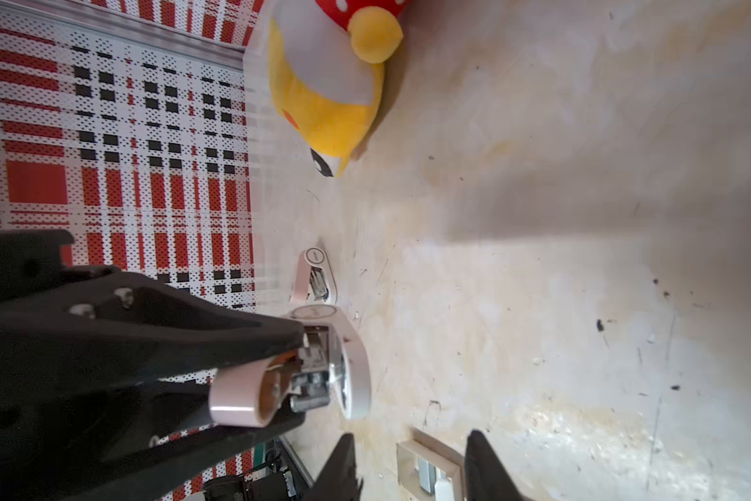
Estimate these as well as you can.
If you ran a tape measure from the lens to each object, which of the yellow-and-red plush toy at 333,85 or the stapler at 242,395 would give the smaller reading?
Answer:
the stapler
With view-space z negative in front of the camera, would the stapler at 242,395 or the yellow-and-red plush toy at 333,85 have a z of greater magnitude? Answer the stapler at 242,395 or the yellow-and-red plush toy at 333,85.
Answer:
the yellow-and-red plush toy
Tearing strips off a print of this image starting at its bottom, which of the stapler at 242,395 or the yellow-and-red plush toy at 333,85 is torn away first?
Answer:
the stapler
